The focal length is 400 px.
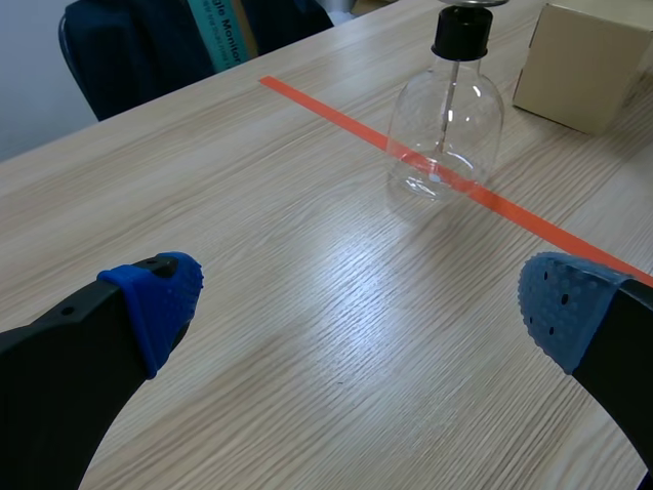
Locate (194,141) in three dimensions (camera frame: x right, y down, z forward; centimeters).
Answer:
(-14.7, -11.5, 45.3)

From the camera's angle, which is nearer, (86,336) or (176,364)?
(86,336)

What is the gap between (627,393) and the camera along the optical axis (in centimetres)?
8.0

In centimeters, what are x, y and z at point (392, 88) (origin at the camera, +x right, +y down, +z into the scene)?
(8.1, -19.3, 50.1)

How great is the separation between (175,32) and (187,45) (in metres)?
0.021

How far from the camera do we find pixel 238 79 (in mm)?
547

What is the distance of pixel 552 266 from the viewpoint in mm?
95

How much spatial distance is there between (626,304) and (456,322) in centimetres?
20.2

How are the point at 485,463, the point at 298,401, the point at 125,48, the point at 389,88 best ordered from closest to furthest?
the point at 485,463 → the point at 298,401 → the point at 389,88 → the point at 125,48

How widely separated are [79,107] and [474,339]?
2.808 feet

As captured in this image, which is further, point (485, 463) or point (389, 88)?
point (389, 88)

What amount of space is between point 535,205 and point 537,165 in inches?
2.32

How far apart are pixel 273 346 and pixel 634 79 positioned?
1.301 ft

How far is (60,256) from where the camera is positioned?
346 millimetres

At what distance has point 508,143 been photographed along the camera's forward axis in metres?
0.407

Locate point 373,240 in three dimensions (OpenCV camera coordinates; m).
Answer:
(0.039, -0.004, 0.331)

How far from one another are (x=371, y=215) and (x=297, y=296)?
0.102 metres

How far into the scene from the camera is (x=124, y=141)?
0.464 meters

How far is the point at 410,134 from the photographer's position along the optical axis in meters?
0.326

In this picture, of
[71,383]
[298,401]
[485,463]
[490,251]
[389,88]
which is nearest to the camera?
[71,383]

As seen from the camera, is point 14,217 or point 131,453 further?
point 14,217

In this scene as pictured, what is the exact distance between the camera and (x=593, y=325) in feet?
0.280

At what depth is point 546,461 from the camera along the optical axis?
0.694ft
